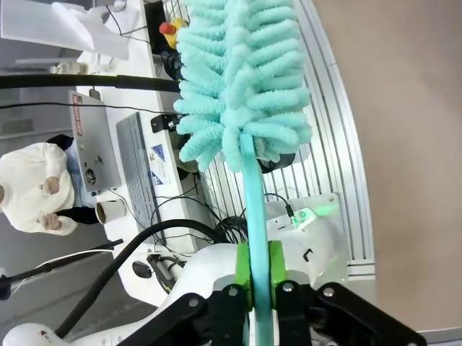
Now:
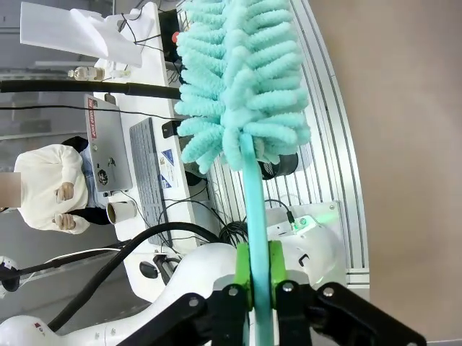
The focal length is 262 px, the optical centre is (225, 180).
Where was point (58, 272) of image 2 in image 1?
[48, 275]
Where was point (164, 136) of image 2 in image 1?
[154, 131]
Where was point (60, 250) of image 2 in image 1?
[50, 253]
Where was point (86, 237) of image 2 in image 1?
[74, 237]
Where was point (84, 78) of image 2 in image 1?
[67, 73]
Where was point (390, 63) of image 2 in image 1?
[393, 53]
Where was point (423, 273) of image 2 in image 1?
[428, 263]
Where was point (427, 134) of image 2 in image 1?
[431, 125]
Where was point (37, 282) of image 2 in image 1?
[26, 287]
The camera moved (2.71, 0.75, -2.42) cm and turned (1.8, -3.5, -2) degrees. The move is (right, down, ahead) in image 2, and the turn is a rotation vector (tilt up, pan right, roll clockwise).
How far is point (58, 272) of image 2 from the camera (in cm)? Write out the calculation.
Same point in image 1: (48, 275)
Lens distortion: too large to triangulate
Depth: about 175.9 cm
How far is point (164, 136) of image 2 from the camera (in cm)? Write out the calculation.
Same point in image 1: (154, 131)
Lens distortion: small
With the camera's turn undone = (154, 131) rotated by (-1.8, 3.5, 2) degrees = (173, 138)
Parallax in x = 173 - 164 = 9 px, too small to triangulate
Depth: about 76.3 cm
